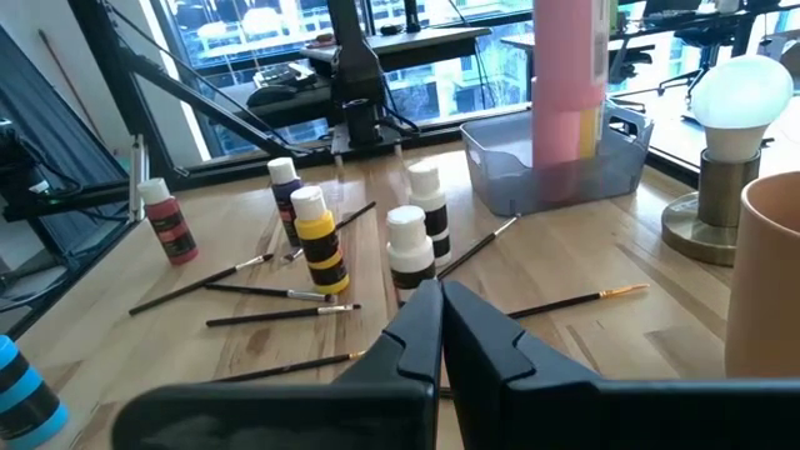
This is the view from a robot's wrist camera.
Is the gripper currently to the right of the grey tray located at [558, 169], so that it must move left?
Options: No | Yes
No
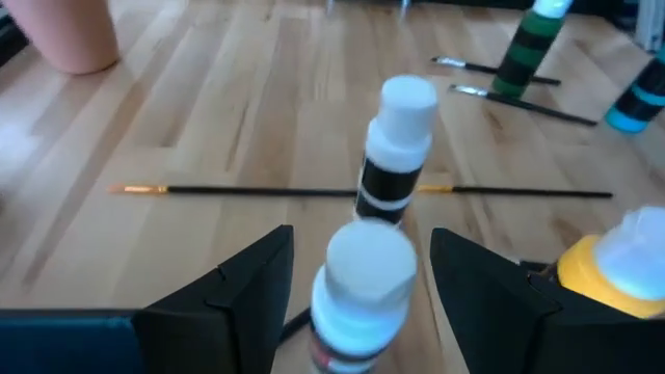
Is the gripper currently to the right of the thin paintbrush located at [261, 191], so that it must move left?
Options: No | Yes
Yes
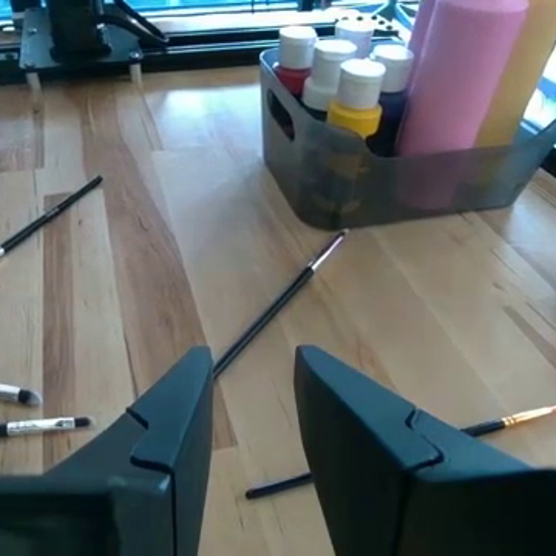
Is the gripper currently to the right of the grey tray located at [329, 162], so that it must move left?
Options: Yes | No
No
